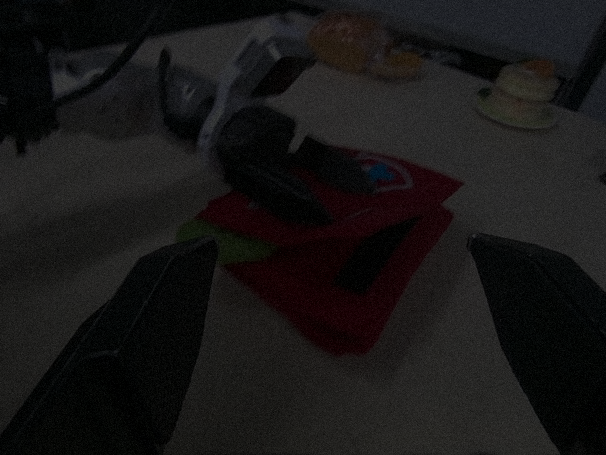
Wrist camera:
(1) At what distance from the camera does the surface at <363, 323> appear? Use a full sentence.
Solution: The surface at <363, 323> sits 0.233 m from the camera.
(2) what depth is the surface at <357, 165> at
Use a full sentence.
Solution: Relative to the camera, the surface at <357, 165> sits at a depth of 0.281 m.
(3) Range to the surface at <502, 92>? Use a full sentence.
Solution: The camera is separated from the surface at <502, 92> by 0.528 m.
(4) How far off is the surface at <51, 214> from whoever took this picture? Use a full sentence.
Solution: The camera is separated from the surface at <51, 214> by 0.335 m.
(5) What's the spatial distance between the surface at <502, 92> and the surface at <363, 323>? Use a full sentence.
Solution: A straight line from the surface at <502, 92> to the surface at <363, 323> would be 0.461 m long.
